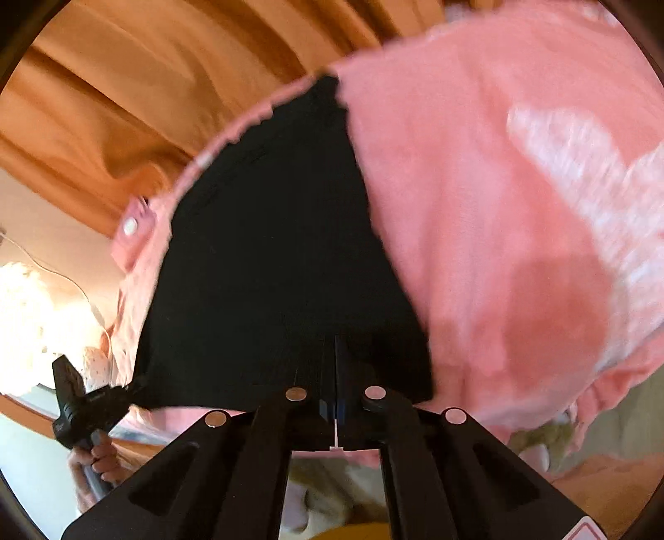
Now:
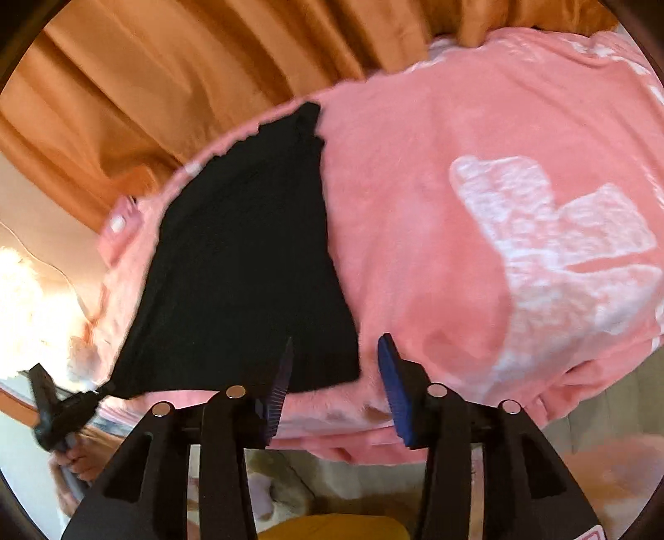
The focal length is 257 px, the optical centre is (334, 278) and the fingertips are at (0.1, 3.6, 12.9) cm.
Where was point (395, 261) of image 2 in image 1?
[463, 234]
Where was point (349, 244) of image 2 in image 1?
[399, 217]
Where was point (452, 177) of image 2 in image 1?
[513, 130]
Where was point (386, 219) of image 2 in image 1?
[442, 182]
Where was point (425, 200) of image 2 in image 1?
[485, 157]
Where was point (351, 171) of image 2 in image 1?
[387, 134]
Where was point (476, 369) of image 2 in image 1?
[580, 362]
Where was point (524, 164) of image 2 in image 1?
[582, 115]
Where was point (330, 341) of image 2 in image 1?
[390, 344]
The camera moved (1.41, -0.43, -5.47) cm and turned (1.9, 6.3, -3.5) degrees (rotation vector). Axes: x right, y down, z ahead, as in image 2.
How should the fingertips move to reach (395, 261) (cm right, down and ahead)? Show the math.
Match in image 1: (463, 234)
Lens distortion: too large to triangulate
Estimated depth ≈ 19.6 cm
Right of the camera = (x − centre x) × depth / focal length = (395 − 334) × 19.6 / 257 = 4.7 cm
Down from the camera = (y − centre y) × depth / focal length = (261 − 278) × 19.6 / 257 = -1.3 cm
Offset = (right, down, depth) − fingertips = (4.7, -1.3, 19.6) − (0.1, 3.6, 12.9) = (4.6, -4.9, 6.7) cm
Between the fingers? no
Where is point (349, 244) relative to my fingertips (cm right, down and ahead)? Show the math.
Match in image 1: (399, 217)
Lens distortion: too large to triangulate
Estimated depth ≈ 22.2 cm
Right of the camera = (x − centre x) × depth / focal length = (349 − 334) × 22.2 / 257 = 1.3 cm
Down from the camera = (y − centre y) × depth / focal length = (244 − 278) × 22.2 / 257 = -2.9 cm
Offset = (right, down, depth) − fingertips = (1.3, -2.9, 22.2) − (0.1, 3.6, 12.9) = (1.2, -6.5, 9.3) cm
Between the fingers? no
